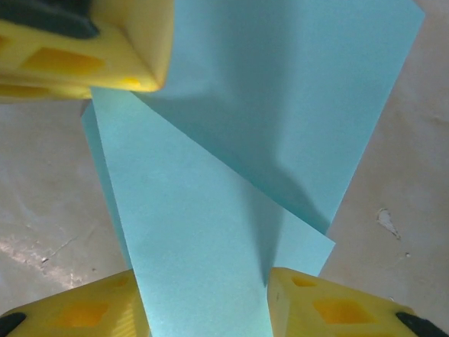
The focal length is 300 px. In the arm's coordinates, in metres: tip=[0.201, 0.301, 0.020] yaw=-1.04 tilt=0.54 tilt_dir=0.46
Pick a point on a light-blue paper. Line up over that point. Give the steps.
Light-blue paper: pixel (283, 72)
Spot straight below the gripper: (211, 279)
Offset right in the picture: about 0.028 m
Offset up in the picture: about 0.073 m
Picture right, in the arm's axes = (cos(yaw), sin(yaw)) = (cos(-1.04), sin(-1.04)) = (0.506, -0.862)
Picture up, in the arm's axes = (-sin(yaw), cos(yaw)) = (0.862, 0.506)
Move = offset right * picture right + offset up * picture up = 0.028 * (0.506, -0.862) + 0.073 * (0.862, 0.506) = (0.077, 0.013) m
Goal = tip + move = (0.201, 0.301) + (0.077, 0.013) = (0.278, 0.314) m
Distance to move = sqrt(0.077^2 + 0.013^2) = 0.078 m
Already lined up (within 0.02 m)? 0.078 >= 0.02, so no
